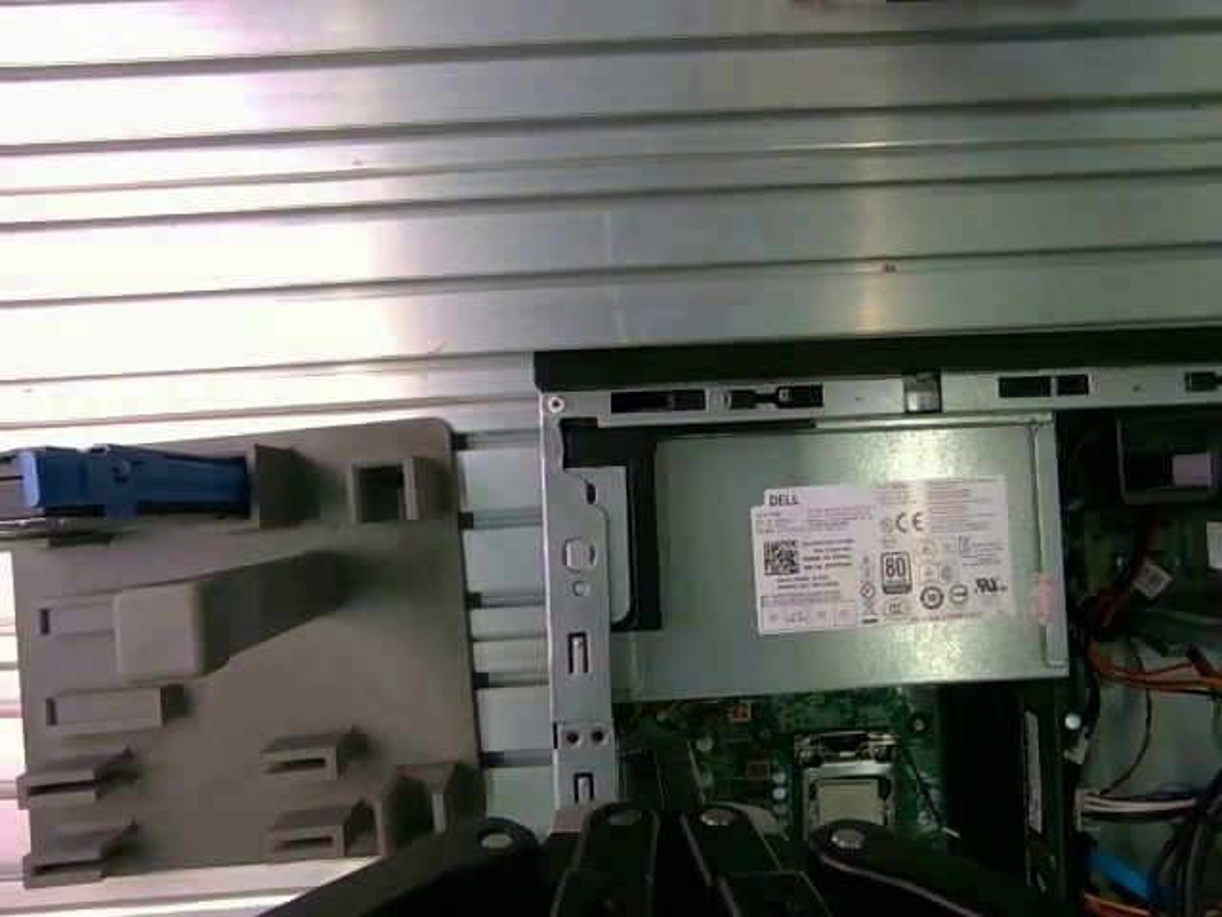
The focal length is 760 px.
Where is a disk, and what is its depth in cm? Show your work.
Position in the image: (126, 480)
Edge pixels: (126, 446), (126, 518)
Size in the image = 518 - 446 = 72 px
Real size ≈ 2.4 cm
Distance = focal length · real size / size in the image = 760 · 2.4 / 72 = 25.3 cm
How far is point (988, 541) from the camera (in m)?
0.22
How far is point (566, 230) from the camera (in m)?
0.38
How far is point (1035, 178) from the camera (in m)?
0.39
